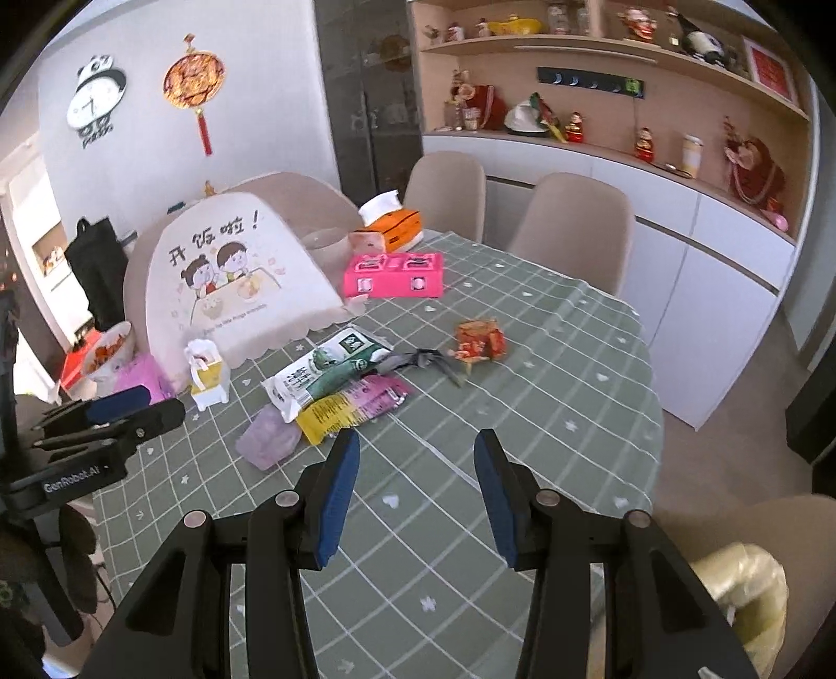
(1) Estimate the actual length of the pink box at (393,274). Report lengths in millimeters. Format: JSON
Solution: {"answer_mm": 172}
(2) Estimate the camera's range to the pink box at (393,274). Report lengths in millimeters. Format: JSON
Solution: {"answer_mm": 536}
